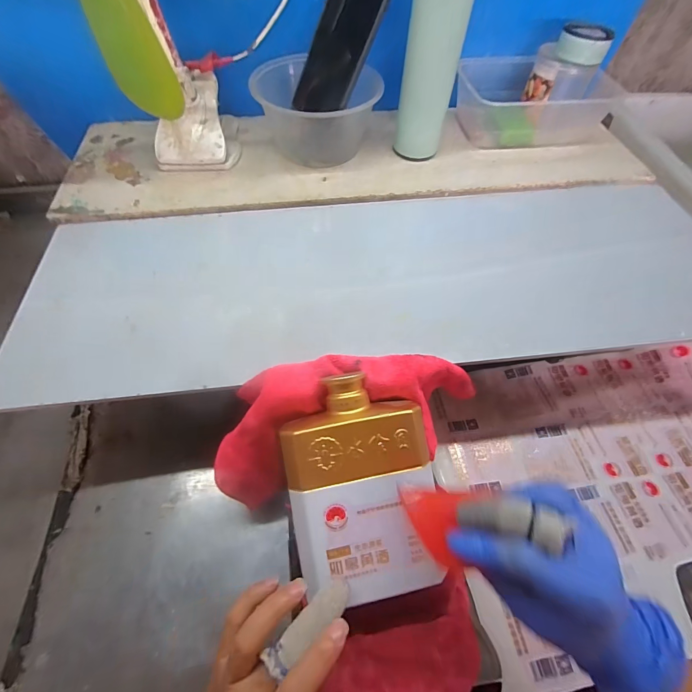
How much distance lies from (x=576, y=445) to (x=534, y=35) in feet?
1.98

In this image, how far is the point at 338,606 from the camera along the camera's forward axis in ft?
0.77

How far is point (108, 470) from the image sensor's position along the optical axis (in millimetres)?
395

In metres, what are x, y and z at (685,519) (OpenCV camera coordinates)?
(0.361, 0.184, 0.367)

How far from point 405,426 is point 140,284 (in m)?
0.42

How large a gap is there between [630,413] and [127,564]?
0.59 m

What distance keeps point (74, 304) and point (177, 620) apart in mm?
351

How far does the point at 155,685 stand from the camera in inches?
11.55

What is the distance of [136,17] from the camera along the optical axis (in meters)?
0.31

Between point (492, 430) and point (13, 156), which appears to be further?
point (13, 156)

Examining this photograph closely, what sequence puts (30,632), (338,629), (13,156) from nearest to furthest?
(338,629) → (30,632) → (13,156)

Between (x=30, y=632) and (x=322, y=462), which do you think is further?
(x=30, y=632)

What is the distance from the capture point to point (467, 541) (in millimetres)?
215

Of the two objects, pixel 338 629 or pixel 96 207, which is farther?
pixel 96 207

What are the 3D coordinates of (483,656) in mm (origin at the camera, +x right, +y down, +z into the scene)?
(118, 267, 297)

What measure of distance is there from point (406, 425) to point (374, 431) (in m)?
0.03

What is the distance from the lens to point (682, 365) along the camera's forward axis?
45.3cm

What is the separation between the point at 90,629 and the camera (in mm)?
314

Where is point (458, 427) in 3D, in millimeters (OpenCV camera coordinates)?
(136, 99, 419)

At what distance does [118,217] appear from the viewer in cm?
41.2

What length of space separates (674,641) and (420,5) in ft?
1.91

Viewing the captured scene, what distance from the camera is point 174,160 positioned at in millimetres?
445

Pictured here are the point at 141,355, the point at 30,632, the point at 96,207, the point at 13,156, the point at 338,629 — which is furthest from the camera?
the point at 13,156
